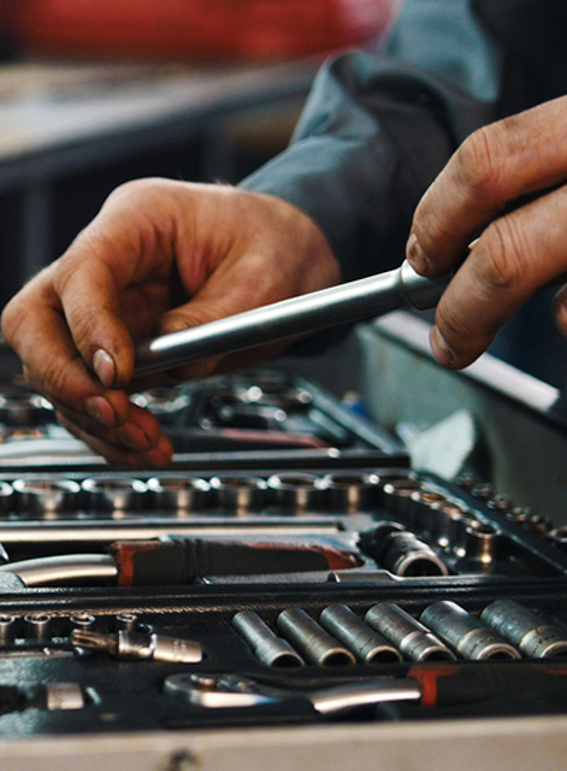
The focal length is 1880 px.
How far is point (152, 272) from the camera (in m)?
0.956
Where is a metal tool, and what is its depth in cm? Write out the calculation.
Location: (292, 319)
Edges: (136, 359), (448, 277)
Size in pixels = sqrt((448 - 136)**2 + (359 - 277)**2) = 323 px
Actual size ~ 13.0 cm
Distance = focal length * actual size / size in pixels = 1880 * 13.0 / 323 = 75.7 cm
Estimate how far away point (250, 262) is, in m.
0.935
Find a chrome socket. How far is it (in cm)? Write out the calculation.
Location: (467, 632)
Edges: (425, 610), (518, 658)
Size in pixels = sqrt((518 - 425)**2 + (658 - 610)**2) = 105 px
Actual size ~ 3.8 cm
Distance = focal length * actual size / size in pixels = 1880 * 3.8 / 105 = 68.0 cm
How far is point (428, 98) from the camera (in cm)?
103.0
